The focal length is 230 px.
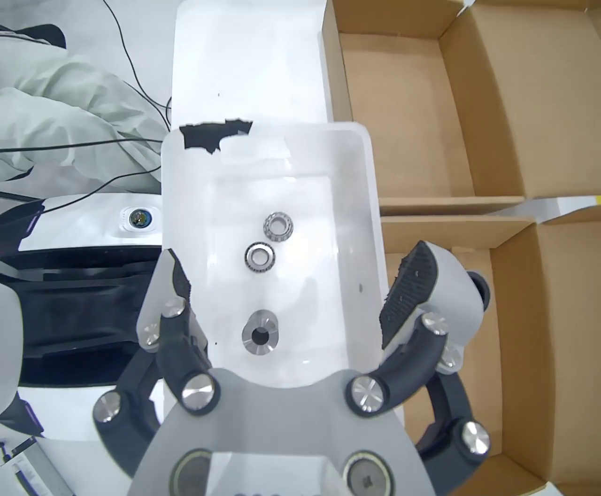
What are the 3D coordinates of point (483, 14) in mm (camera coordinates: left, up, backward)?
(-273, 325, -276)

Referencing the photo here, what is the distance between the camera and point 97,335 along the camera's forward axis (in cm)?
53.1

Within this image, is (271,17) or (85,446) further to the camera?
(85,446)

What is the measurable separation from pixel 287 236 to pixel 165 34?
4.507ft

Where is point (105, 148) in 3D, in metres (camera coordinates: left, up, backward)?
(0.412, 0.205, -0.477)

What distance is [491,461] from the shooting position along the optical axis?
0.262m

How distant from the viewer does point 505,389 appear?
0.904ft

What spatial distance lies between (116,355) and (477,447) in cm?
73.1

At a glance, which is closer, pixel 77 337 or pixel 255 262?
pixel 255 262

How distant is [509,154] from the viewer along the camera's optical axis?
10.31 inches

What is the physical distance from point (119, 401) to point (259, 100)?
0.359 metres

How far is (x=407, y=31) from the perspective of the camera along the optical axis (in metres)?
0.334

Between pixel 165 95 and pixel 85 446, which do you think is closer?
pixel 85 446

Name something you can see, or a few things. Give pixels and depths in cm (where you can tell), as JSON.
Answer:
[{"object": "clear bin", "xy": [371, 198]}, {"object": "inner bearing", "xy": [260, 256], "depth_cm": 28.9}, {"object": "outer bearing", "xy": [279, 226], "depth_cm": 29.2}, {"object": "bored bushing", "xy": [260, 335], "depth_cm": 23.0}]

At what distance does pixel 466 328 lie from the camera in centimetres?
7.6

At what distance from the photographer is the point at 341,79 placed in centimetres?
26.5

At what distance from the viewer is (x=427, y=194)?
1.018 feet

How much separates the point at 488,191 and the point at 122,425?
0.411 metres
